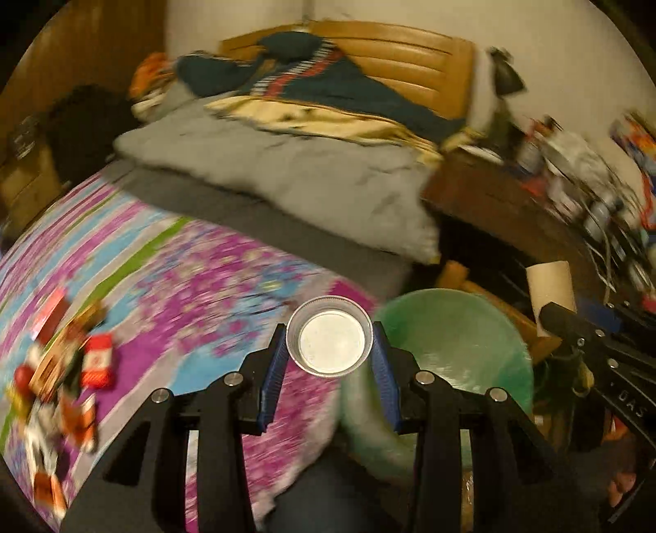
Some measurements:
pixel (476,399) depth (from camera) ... 65 mm
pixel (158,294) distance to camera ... 357 mm
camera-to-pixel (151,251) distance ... 429 mm
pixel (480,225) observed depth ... 371 mm
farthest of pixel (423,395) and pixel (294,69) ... Pixel (294,69)
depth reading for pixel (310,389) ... 281 mm
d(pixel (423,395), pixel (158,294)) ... 433 mm
